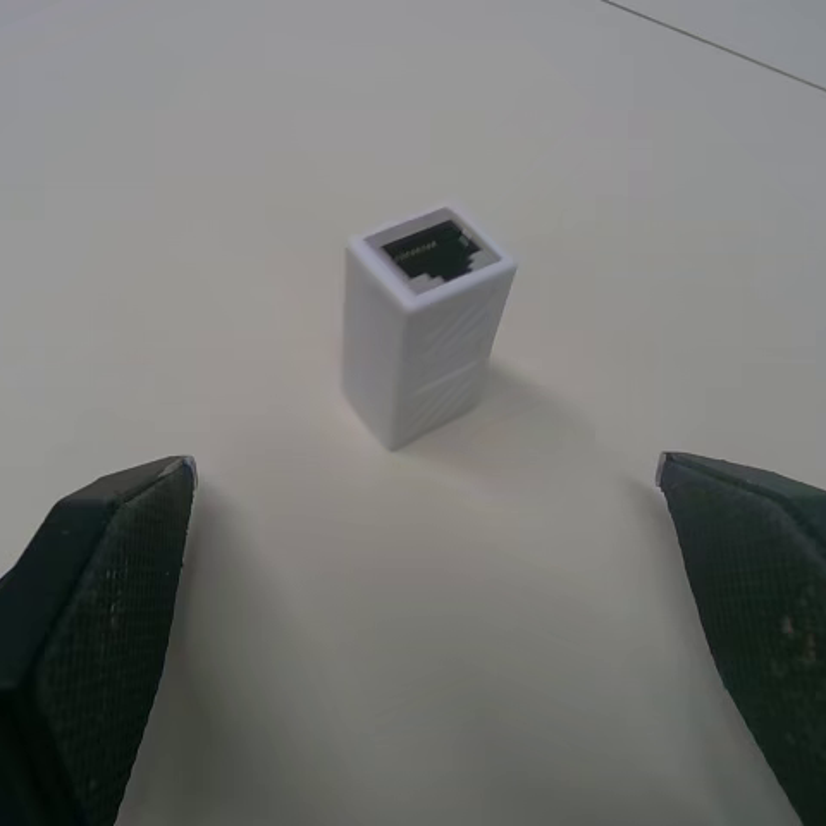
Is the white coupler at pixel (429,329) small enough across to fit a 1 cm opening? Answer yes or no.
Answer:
no
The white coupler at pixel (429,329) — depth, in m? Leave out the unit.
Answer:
0.092
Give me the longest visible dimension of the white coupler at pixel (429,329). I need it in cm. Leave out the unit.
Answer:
3.8
